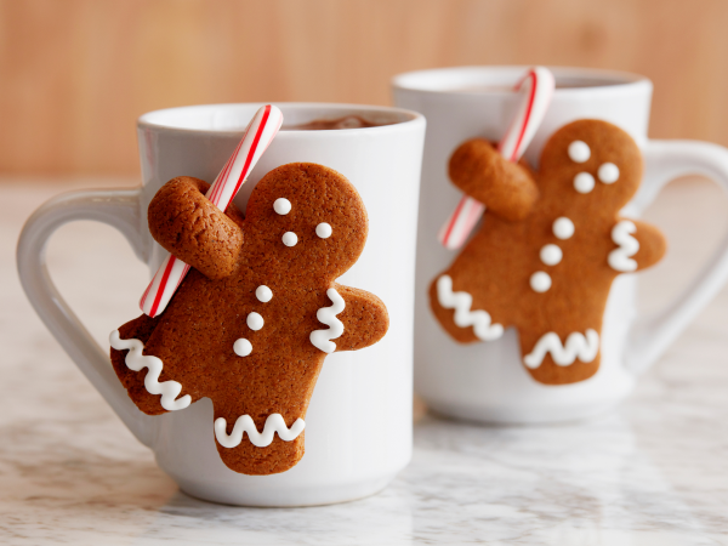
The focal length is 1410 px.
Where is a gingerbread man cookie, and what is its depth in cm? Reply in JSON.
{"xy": [252, 311], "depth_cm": 37.9}
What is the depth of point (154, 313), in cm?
38.0
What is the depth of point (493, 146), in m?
0.449
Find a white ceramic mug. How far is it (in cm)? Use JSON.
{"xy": [345, 380], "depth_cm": 39.8}
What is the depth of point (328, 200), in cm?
37.8
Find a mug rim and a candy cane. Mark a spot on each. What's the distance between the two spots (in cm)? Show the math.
Mug rim: pixel (336, 107), depth: about 43.3 cm
Candy cane: pixel (220, 199), depth: about 37.4 cm
Offset across the image: about 4.3 cm
Depth offset = 43.3 - 37.4 = 5.9 cm
Straight-line distance = sqrt(offset across the image^2 + depth offset^2) = sqrt(4.3^2 + 5.9^2) = 7.3 cm
